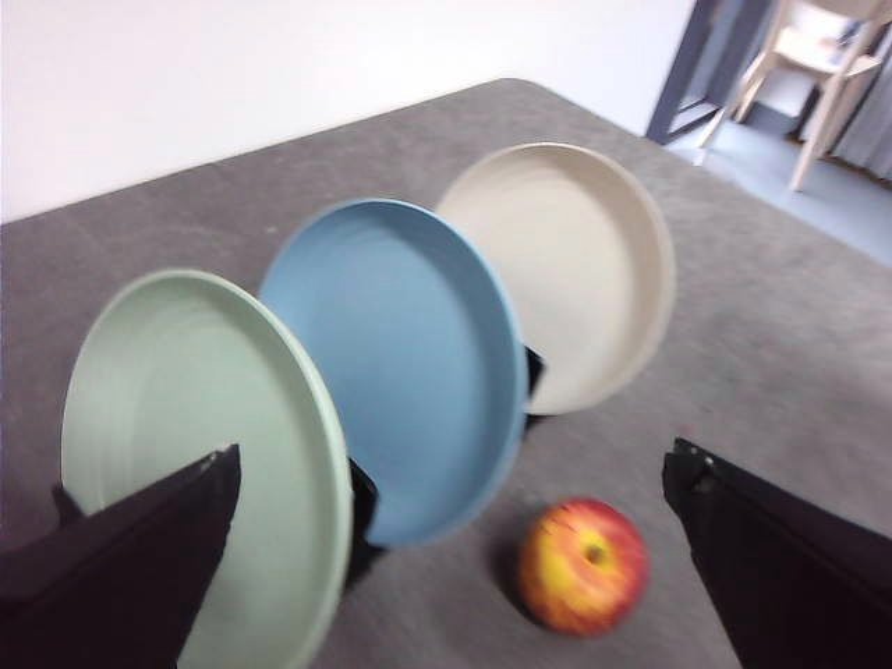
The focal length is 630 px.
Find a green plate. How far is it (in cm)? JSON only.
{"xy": [187, 370], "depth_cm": 34.1}
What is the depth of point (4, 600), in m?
0.073
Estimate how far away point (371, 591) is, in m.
0.390
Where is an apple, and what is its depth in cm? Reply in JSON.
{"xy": [583, 554], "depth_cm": 35.8}
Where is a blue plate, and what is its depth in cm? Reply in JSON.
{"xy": [397, 310], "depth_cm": 39.4}
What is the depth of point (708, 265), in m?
0.720
